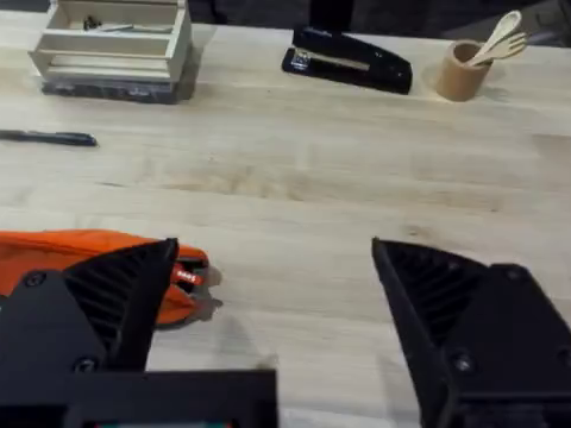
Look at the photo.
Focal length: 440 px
**Determine whether the spot at (17, 221) is positioned at a distance of less than 90 cm from the camera. Reply YES or NO.**
YES

**The spot at (526, 212) — depth in cm? Digits only.**
51.7

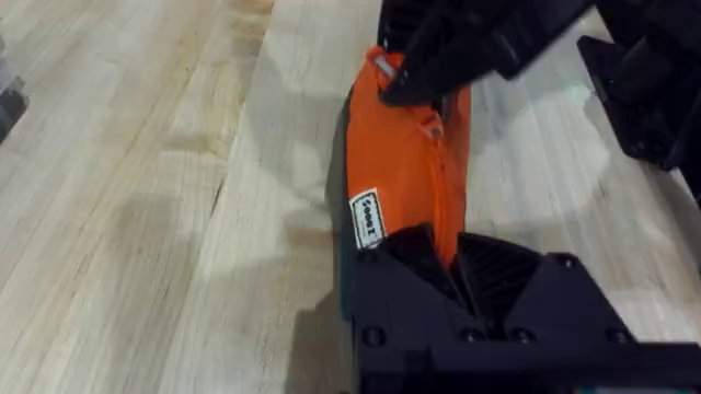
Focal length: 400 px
**Determine whether the spot at (53, 235) is positioned at a distance of less than 12 cm from the camera. Reply YES or NO.**
NO

**The spot at (590, 310) — depth in cm? Digits only.**
12.9

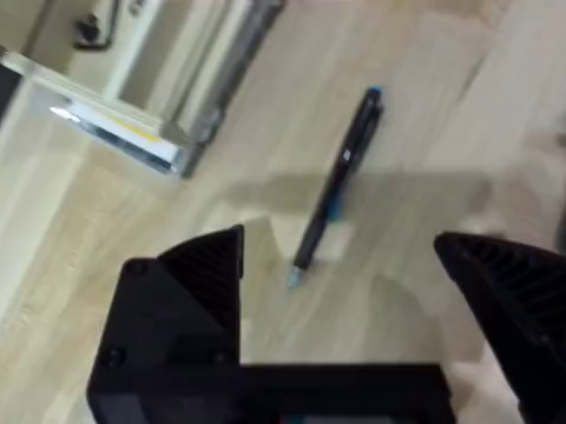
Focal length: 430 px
**Determine whether the spot at (157, 197) is positioned at a distance of less than 58 cm from the camera. Reply YES or NO.**
YES

**The spot at (155, 207) — depth in cm? Digits only.**
31.3

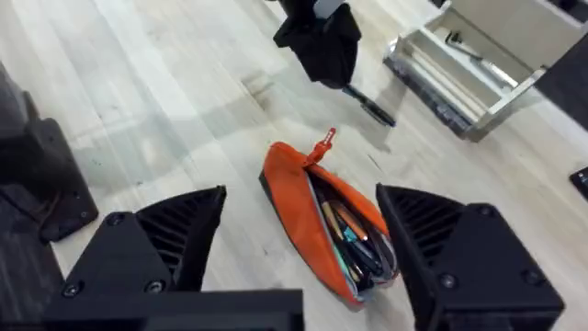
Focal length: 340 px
**Determine whether the spot at (336, 308) is positioned at a distance of less than 20 cm from the camera. Reply YES or NO.**
NO

**The spot at (276, 115) — depth in cm? Digits only.**
55.3

